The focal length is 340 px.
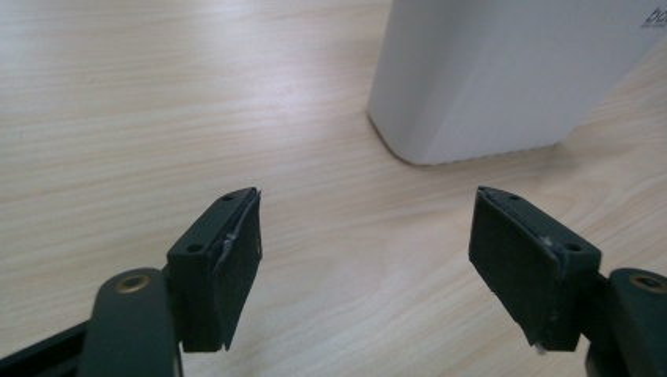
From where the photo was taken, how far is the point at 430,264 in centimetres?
16.6

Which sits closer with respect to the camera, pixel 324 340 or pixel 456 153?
pixel 324 340

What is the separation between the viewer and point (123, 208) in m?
0.16

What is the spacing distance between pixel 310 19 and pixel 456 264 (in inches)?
9.99

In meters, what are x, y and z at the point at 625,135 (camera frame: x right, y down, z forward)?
(0.234, -0.043, 0.272)

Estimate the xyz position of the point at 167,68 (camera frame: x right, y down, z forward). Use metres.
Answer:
(-0.112, -0.082, 0.229)

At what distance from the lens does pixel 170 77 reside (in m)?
0.22

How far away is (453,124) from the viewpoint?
182 millimetres

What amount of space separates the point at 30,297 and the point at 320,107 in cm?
17.4

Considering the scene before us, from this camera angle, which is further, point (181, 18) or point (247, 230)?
point (181, 18)

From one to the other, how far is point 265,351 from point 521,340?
0.365 feet

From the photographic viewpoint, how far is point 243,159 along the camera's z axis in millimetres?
189

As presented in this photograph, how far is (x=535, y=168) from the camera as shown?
0.23 meters

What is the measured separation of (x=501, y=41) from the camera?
0.14m

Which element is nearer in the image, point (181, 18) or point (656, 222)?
point (656, 222)

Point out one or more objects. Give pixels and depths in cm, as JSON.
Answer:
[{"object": "holder", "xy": [504, 74], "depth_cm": 16.1}]

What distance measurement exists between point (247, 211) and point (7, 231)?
128 mm

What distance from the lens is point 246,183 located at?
0.588 ft
